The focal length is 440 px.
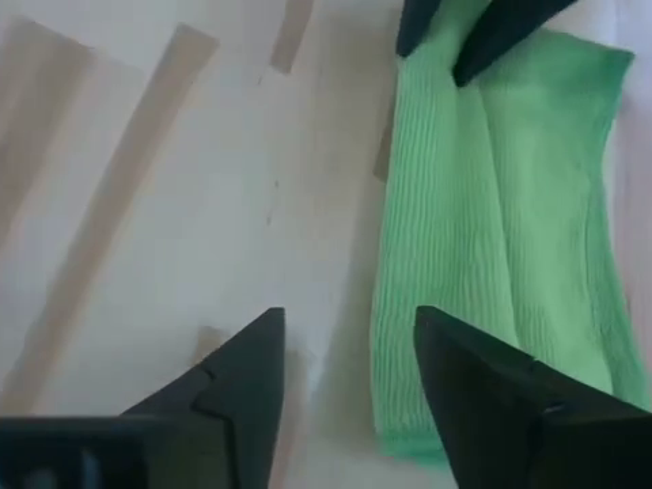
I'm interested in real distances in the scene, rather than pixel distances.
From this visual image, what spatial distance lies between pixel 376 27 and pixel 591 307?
0.509 ft

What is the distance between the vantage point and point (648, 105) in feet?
0.886

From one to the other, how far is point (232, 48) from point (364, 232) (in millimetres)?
86

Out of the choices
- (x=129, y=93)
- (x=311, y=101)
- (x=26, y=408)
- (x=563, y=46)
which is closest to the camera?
(x=26, y=408)

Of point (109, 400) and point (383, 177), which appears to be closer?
point (109, 400)

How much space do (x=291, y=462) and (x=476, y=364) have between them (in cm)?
8.2

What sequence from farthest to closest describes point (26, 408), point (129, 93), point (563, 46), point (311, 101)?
point (563, 46) > point (311, 101) > point (129, 93) > point (26, 408)

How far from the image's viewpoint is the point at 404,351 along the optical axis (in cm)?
15.0

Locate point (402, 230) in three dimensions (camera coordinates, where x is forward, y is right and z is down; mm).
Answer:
(168, 29, -5)

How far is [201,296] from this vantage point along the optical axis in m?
0.137

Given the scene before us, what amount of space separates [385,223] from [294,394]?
0.070 meters

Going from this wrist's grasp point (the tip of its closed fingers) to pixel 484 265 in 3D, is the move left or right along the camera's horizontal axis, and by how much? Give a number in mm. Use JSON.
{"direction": "right", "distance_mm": 55}

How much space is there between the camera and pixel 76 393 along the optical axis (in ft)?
0.383

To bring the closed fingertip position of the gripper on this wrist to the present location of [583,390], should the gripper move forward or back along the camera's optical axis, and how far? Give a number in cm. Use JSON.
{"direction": "back", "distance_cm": 4.3}

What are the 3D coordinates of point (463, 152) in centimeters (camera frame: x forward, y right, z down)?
(19.4, 6.0, -4.0)

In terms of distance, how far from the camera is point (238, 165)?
154 mm

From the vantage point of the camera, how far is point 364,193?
0.172m

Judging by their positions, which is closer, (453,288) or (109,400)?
(109,400)

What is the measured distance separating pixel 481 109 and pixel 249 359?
0.178m

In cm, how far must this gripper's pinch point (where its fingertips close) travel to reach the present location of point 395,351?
4.7

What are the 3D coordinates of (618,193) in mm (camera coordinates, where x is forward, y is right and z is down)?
(234, 152, -27)

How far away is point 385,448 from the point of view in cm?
14.4

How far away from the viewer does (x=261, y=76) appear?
168 millimetres

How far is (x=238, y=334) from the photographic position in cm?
8.6

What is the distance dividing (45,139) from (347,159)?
10.3cm

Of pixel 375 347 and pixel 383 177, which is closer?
pixel 375 347

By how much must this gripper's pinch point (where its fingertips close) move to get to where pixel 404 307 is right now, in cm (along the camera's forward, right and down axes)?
(4.8, 2.1, 0.3)
